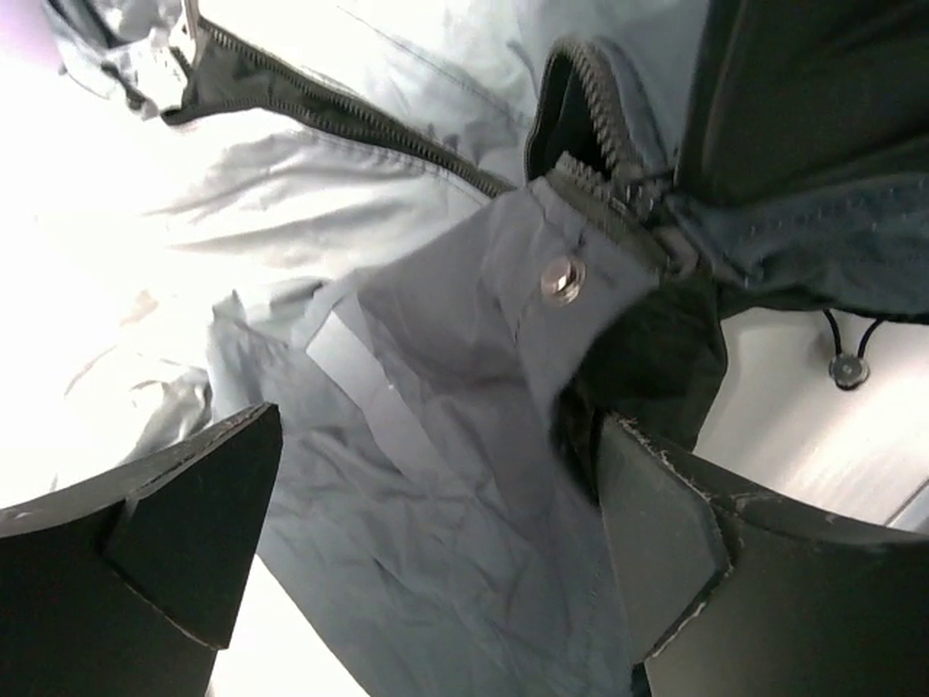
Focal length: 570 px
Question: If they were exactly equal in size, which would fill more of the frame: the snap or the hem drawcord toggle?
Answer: the snap

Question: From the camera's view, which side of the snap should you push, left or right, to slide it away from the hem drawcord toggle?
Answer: right

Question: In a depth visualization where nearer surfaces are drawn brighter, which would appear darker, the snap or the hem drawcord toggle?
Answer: the hem drawcord toggle

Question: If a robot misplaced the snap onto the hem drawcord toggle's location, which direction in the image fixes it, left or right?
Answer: left

